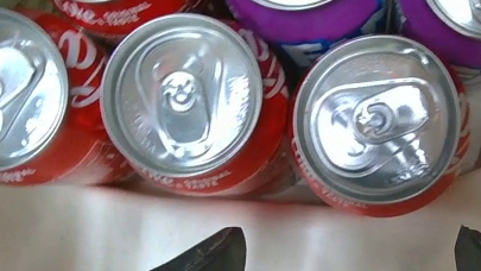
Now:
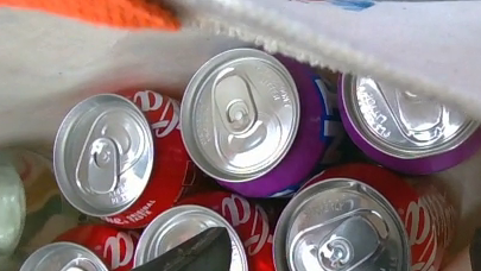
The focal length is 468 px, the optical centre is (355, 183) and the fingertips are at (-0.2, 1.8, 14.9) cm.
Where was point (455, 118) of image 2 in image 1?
out of view
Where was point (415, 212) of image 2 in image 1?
[463, 104]
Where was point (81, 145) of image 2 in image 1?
out of view
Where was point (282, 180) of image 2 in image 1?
[316, 29]
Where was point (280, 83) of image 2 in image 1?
out of view
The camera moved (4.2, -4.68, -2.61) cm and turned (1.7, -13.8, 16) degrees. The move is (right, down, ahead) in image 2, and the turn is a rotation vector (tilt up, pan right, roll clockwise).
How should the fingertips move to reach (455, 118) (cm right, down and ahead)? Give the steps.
Same point in image 1: out of view, so can't triangulate
Depth: about 16.7 cm
Right of the camera = (x - centre x) * depth / focal length = (455 - 355) * 16.7 / 468 = 3.6 cm
Down from the camera = (y - centre y) * depth / focal length = (118 - 183) * 16.7 / 468 = -2.3 cm
From the fingertips = (right, down, depth) - fingertips = (3.6, -2.3, 16.7) - (-0.2, 1.8, 14.9) = (3.8, -4.1, 1.8) cm
Would closing now pinch that exact spot? no
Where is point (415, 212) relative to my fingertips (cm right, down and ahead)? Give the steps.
Same point in image 1: (463, 104)
Lens distortion: small
With the camera's turn undone = (463, 104) rotated by (-1.7, 13.8, -16) degrees = (561, 67)
Parallax in x = 561 - 415 = 146 px
Pixels from centre = 561 - 355 = 206 px
Depth = (focal length * move right - pixels from centre * move ahead) / parallax = (468 * 4.2 - 206 * (-2.61)) / 146 = (1965.6 - (-537.66)) / 146 = 2503.26 / 146 = 17.1 cm
Right of the camera = (x - centre x) * depth / focal length = (415 - 355) * 17.1 / 468 = 2.2 cm
Down from the camera = (y - centre y) * depth / focal length = (212 - 183) * 17.1 / 468 = 1.1 cm
From the fingertips = (right, down, depth) - fingertips = (2.2, 1.1, 17.1) - (-0.2, 1.8, 14.9) = (2.4, -0.7, 2.2) cm
Would closing now pinch that exact spot? no
